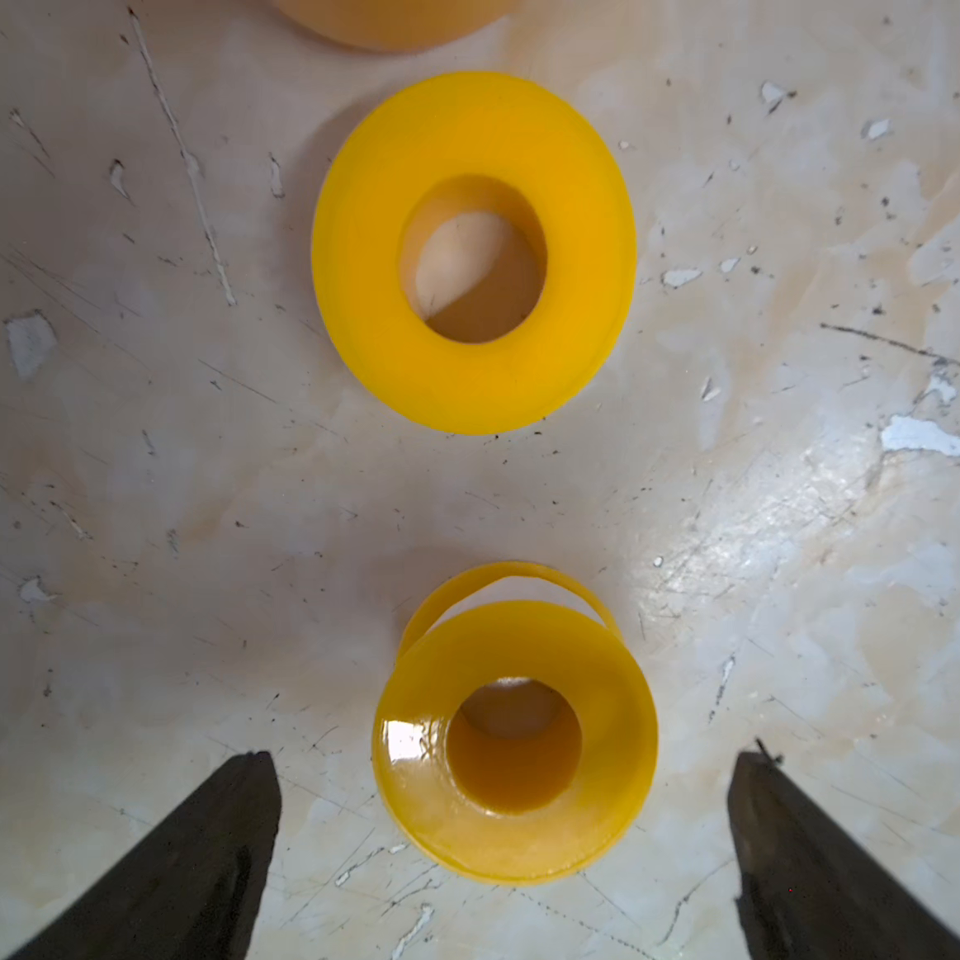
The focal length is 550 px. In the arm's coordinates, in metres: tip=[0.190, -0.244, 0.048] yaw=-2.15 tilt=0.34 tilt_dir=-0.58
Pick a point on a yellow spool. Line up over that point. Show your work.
Yellow spool: pixel (513, 810)
Spot straight below the gripper: (489, 686)
Gap right in the image ≈ 0.005 m
Gap up in the image ≈ -0.013 m
Image right, in the arm's axes = (cos(yaw), sin(yaw)) = (cos(-2.15), sin(-2.15)) = (-0.547, -0.837)
Image up, in the arm's axes = (-sin(yaw), cos(yaw)) = (0.837, -0.547)
Move = gap right · image right + gap up · image up = 0.005 · (-0.547, -0.837) + (-0.013) · (0.837, -0.547) = (-0.014, 0.003) m
New position = tip + move = (0.190, -0.244) + (-0.014, 0.003) = (0.176, -0.241) m
Length of the move = √((-0.014)² + 0.003²) = 0.014 m
Lined up to begin with (within 0.02 m)? 0.014 < 0.02, so yes
